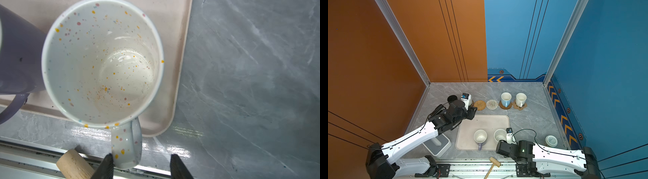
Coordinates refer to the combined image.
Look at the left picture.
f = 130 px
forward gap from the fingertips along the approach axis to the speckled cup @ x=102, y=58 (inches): 4
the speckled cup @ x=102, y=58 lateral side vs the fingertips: left
